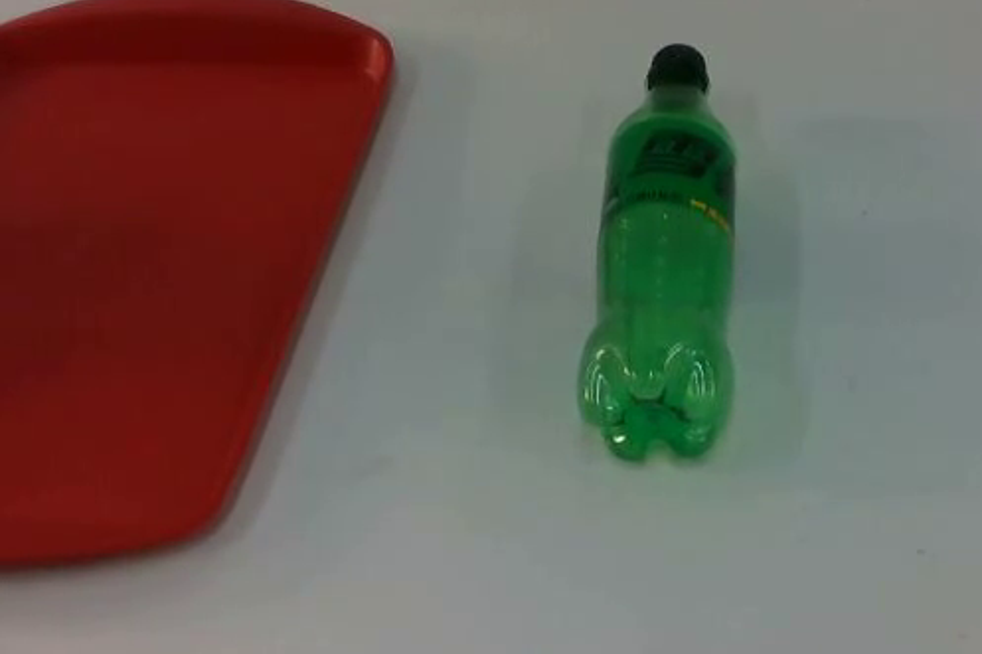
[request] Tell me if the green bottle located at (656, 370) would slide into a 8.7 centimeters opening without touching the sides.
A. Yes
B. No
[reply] A. Yes
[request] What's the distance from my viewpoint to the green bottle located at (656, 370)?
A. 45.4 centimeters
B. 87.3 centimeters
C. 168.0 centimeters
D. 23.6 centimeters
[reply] A. 45.4 centimeters
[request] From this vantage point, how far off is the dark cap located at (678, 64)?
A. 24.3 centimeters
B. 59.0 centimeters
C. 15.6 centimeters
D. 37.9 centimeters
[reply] B. 59.0 centimeters
